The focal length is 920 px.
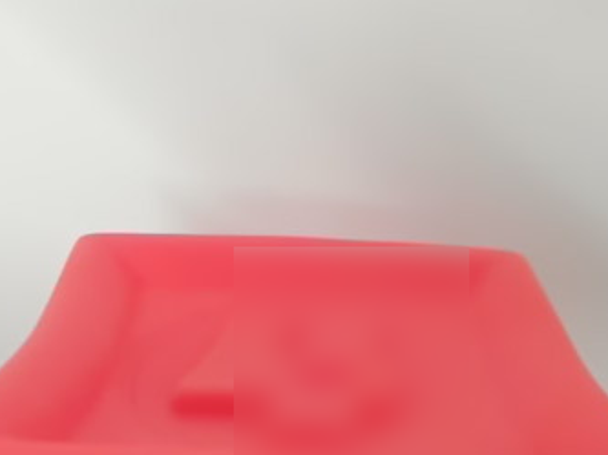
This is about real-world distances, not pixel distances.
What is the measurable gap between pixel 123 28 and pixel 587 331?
0.289 feet

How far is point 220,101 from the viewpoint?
14.3 cm

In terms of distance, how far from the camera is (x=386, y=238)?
0.148m

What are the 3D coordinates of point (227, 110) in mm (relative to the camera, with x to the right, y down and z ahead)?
(-12, -18, 143)

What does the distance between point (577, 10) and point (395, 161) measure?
0.035 metres

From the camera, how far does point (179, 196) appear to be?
147 mm

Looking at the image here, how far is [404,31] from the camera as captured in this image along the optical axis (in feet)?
0.458

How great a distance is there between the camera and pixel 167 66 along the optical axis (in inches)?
5.58

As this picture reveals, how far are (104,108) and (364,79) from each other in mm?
40

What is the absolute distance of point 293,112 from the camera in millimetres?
143

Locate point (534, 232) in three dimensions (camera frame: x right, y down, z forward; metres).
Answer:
(0.037, 0.001, 0.147)

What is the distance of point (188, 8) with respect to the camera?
139 millimetres

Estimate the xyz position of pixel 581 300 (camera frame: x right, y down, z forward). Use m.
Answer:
(0.045, 0.012, 0.150)

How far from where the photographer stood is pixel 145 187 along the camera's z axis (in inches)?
5.77

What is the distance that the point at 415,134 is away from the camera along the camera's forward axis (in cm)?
14.4
